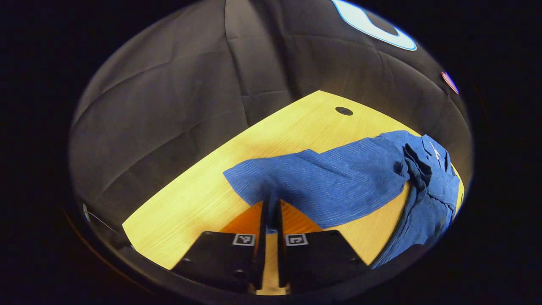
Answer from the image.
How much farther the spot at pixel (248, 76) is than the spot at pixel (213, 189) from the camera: 11.2 inches.
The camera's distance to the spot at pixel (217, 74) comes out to 16.6 inches.
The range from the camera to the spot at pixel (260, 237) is 3.2 inches.
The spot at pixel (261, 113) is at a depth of 24.6 inches.
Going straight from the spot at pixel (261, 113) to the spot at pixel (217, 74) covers 11.8 inches.
